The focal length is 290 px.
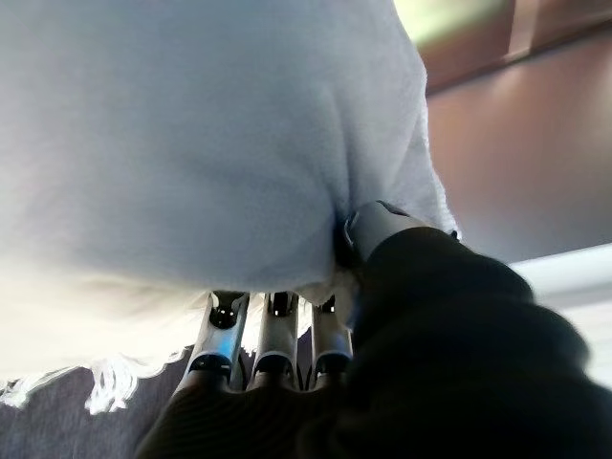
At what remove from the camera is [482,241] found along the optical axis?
849mm

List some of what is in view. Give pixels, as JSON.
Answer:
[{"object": "cushion", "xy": [191, 135]}]

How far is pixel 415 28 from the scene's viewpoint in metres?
0.967
